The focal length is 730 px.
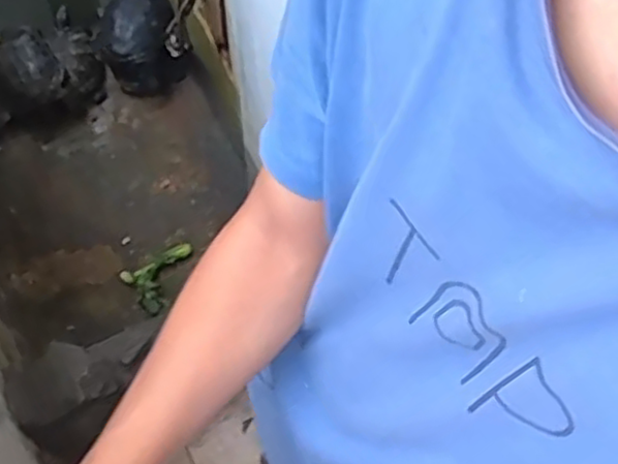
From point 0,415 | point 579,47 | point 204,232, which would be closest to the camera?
point 579,47

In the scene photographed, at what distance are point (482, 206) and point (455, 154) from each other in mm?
20

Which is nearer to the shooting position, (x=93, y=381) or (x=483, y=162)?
(x=483, y=162)

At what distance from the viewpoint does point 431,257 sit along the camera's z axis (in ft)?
0.94

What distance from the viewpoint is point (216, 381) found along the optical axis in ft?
1.45

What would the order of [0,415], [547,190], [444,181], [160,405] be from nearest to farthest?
[547,190] → [444,181] → [160,405] → [0,415]

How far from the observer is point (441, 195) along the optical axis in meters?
0.26

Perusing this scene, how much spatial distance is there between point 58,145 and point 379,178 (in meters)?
1.62

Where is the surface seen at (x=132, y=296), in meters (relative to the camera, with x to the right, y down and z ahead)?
(-0.390, 0.142, 1.614)

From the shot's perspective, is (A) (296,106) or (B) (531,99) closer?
(B) (531,99)

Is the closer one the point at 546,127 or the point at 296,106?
the point at 546,127

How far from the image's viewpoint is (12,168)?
171.4cm

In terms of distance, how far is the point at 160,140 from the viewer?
178.8cm

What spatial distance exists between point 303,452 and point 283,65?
27.6 cm

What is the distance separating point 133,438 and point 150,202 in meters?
1.34

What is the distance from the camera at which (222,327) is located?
0.43 m

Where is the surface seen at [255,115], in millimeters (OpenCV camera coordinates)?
(-90, -198, 1235)

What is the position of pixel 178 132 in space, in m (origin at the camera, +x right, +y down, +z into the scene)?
(-0.323, -0.245, 1.798)

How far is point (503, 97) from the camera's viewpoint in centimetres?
22.3

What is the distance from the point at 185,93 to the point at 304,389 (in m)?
1.47

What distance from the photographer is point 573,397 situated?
0.25 metres

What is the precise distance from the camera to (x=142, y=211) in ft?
5.64

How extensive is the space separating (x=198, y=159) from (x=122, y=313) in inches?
16.66
